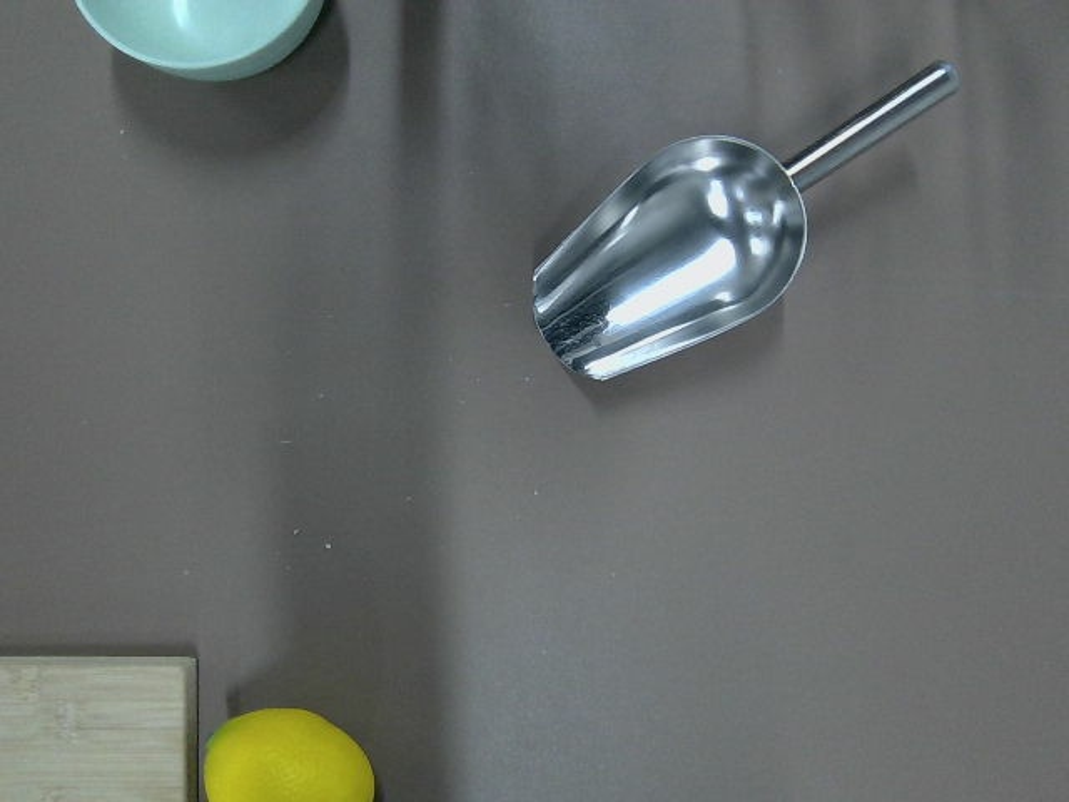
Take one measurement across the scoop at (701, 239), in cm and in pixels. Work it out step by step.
True size ≈ 20.3 cm
Edges: (556, 355), (863, 110)
Apparent size = √((863 - 556)² + (355 - 110)²) = 393 px
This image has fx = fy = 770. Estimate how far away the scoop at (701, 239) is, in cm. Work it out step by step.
Depth = focal length × true size / apparent size = 770 × 20.3 / 393 = 39.8 cm
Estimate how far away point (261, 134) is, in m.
0.438
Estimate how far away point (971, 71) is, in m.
0.437
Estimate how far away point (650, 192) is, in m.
0.409
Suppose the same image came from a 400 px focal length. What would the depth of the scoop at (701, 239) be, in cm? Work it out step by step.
Depth = focal length × true size / apparent size = 400 × 20.3 / 393 = 20.7 cm
